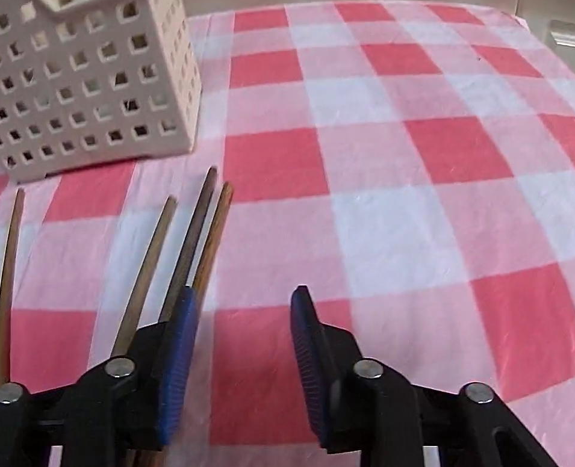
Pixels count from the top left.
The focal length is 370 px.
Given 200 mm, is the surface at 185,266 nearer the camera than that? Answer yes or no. Yes.
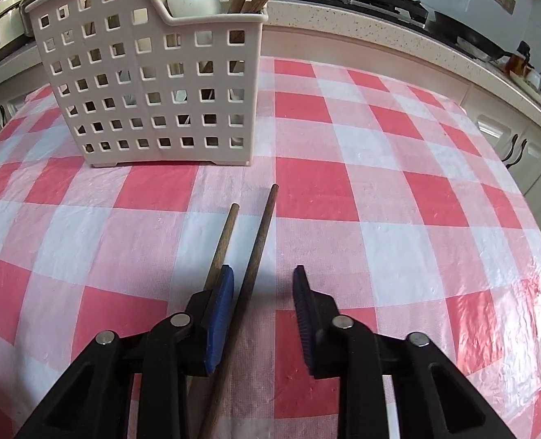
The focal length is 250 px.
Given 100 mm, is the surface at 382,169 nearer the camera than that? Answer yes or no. No.
